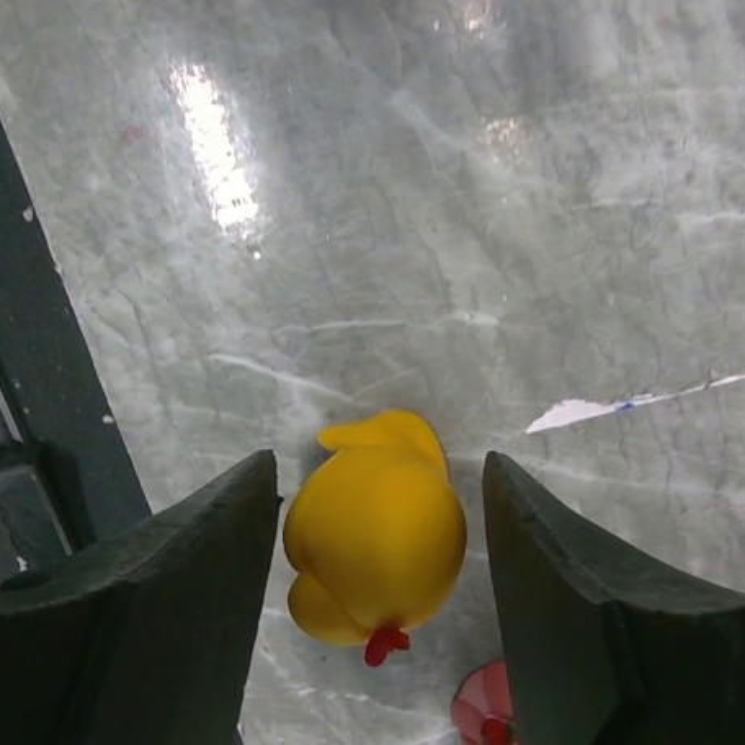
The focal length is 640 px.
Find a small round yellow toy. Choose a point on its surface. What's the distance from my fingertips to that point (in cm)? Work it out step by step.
Where the fingertips would meet: at (377, 468), depth ≈ 14.9 cm
Small round yellow toy: at (376, 521), depth ≈ 12.3 cm
Forward = object depth - fingertip depth = 12.3 - 14.9 = -2.6 cm
Right of the fingertips ≈ 0.1 cm
Down from the fingertips ≈ 0.7 cm
Straight-line distance = √(forward² + right² + down²) = √((-2.6)² + 0.1² + 0.7²) = 2.7 cm
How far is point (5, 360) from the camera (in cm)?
17.2
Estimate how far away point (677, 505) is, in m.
0.17
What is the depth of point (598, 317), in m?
0.16
